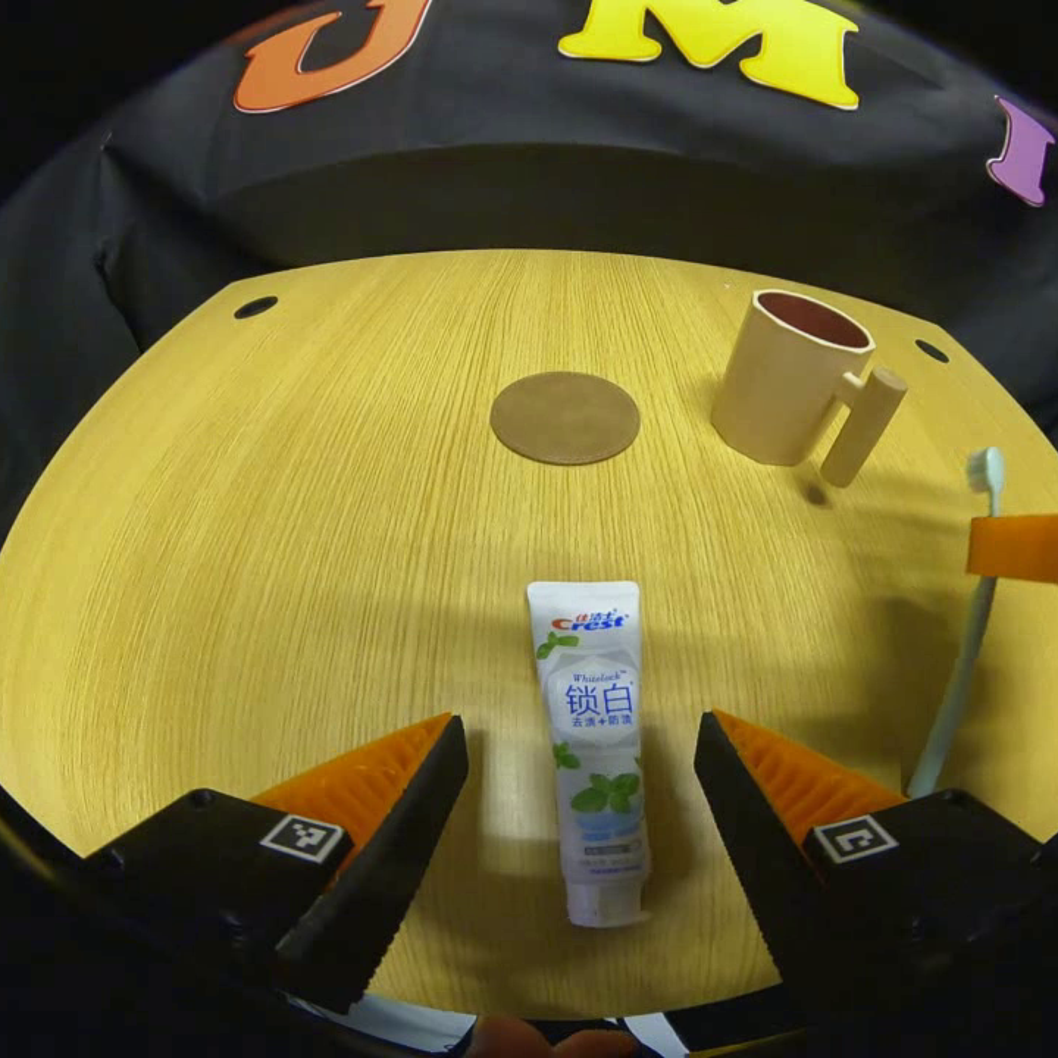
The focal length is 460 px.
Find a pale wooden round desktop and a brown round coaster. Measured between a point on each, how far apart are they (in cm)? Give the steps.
Pale wooden round desktop: at (272, 557), depth ≈ 17.6 cm
Brown round coaster: at (565, 418), depth ≈ 24.7 cm
Difference in the image plane ≈ 15.6 cm
Depth difference = 24.7 - 17.6 = 7.1 cm
Total distance = √(difference in the image plane² + depth difference²) = √(15.6² + 7.1²) = 17.1 cm
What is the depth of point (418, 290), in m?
0.342
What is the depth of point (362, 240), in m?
0.380
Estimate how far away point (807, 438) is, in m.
0.229
